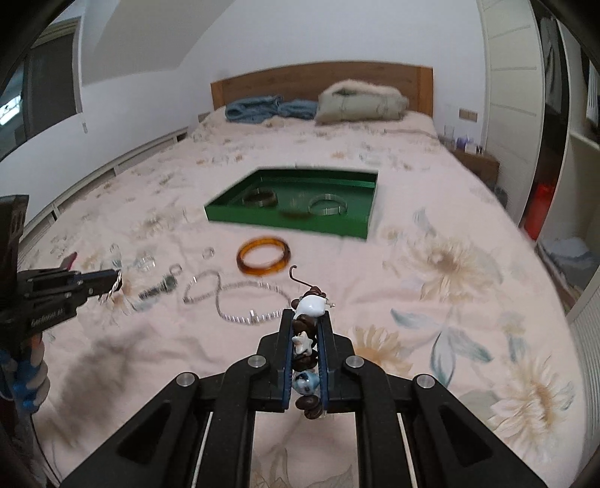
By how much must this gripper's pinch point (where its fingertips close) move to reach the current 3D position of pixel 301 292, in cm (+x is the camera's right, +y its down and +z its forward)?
(-0.6, 0.6, 13.5)

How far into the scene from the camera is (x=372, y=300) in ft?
0.799

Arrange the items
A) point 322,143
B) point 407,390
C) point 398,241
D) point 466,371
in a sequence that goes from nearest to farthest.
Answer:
1. point 407,390
2. point 466,371
3. point 398,241
4. point 322,143

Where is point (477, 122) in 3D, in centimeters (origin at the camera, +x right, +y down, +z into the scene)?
(137.8, -107.1, 123.7)

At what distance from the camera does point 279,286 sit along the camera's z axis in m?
0.276

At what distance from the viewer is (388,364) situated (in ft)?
0.595

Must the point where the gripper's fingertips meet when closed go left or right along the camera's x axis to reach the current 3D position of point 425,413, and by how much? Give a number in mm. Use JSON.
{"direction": "right", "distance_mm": 32}

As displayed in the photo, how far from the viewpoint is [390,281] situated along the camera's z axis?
26.1 cm

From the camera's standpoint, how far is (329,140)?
0.903m

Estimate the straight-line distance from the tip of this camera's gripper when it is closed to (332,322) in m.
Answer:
0.107

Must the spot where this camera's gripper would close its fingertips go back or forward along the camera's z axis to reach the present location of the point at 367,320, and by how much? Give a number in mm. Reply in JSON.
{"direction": "forward", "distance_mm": 94}

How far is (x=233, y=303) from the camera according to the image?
0.260 m

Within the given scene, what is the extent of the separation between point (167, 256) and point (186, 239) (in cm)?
4.8

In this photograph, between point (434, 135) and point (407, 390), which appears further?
point (434, 135)

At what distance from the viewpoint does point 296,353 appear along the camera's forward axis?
98 mm

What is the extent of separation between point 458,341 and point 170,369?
298 mm

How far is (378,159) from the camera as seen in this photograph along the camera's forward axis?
2.148 feet

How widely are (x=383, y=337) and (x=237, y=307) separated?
0.163m

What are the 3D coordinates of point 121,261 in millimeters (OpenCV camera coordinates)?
(-353, 10, 340)

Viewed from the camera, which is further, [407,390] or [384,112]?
[384,112]

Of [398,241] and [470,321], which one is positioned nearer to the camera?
[470,321]

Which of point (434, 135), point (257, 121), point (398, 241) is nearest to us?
point (398, 241)

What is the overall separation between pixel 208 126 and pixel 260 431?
187.5 cm

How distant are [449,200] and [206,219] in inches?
19.77

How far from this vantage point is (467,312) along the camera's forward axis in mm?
206

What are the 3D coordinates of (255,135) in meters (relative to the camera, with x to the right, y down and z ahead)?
(-0.287, -0.695, 1.185)

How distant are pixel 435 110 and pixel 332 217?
1735mm
